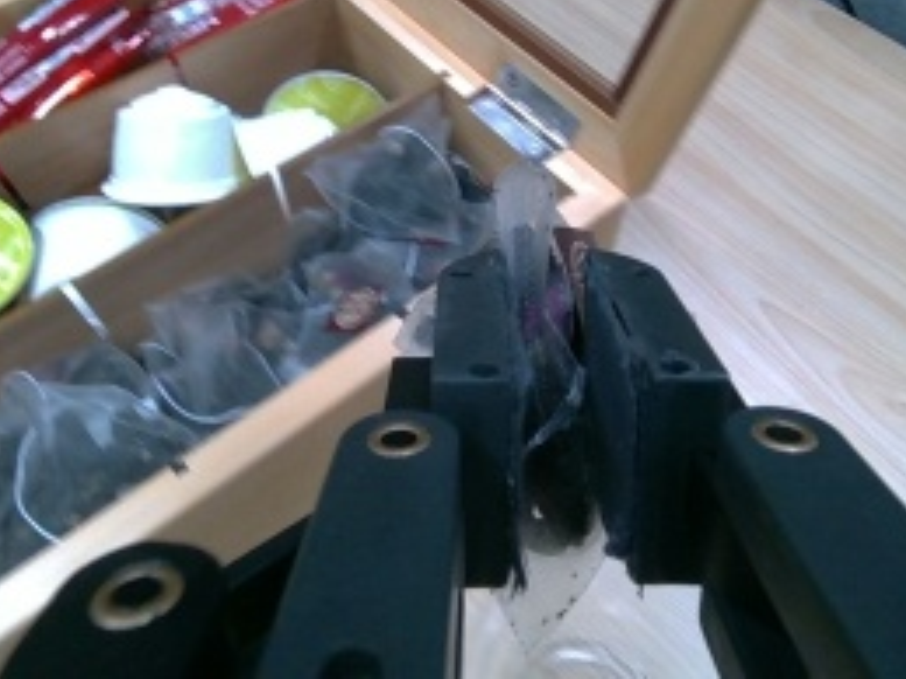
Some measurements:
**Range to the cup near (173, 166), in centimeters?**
25.2 centimeters.

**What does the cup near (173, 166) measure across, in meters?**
0.039 meters.

